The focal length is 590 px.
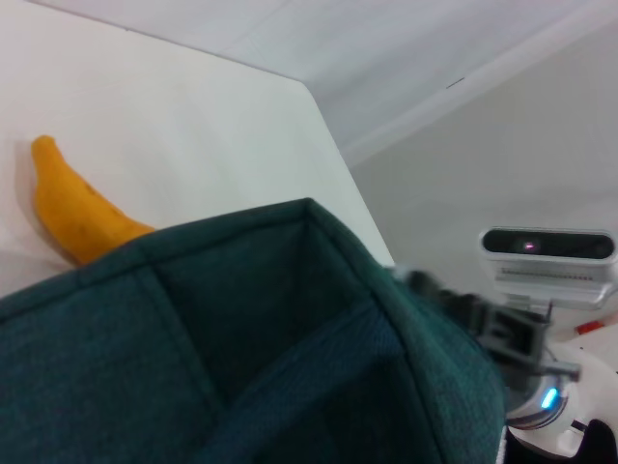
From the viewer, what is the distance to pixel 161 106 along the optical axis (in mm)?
516

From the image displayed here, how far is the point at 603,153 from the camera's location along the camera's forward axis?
1478mm

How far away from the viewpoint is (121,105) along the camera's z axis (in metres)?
0.468

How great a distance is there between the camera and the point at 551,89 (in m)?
1.507

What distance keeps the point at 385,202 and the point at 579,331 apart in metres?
0.637

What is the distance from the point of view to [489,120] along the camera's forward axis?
1.572 metres

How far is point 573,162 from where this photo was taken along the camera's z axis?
150.6 centimetres

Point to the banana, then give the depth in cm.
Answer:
(72,207), 33.8 cm

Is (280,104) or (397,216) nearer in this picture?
(280,104)

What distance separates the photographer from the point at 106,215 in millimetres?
344

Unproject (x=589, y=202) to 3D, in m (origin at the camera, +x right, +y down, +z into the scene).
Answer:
(0.725, -0.082, 1.503)

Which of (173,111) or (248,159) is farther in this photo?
(248,159)

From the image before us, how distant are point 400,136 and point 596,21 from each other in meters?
0.530

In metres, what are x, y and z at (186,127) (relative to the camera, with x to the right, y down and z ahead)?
(-0.106, -0.098, 0.538)

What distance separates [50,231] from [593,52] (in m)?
1.473

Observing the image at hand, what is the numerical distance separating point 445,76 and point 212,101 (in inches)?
28.46

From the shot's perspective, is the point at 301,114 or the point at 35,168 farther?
the point at 301,114

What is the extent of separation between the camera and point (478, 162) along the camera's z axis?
1.594 metres
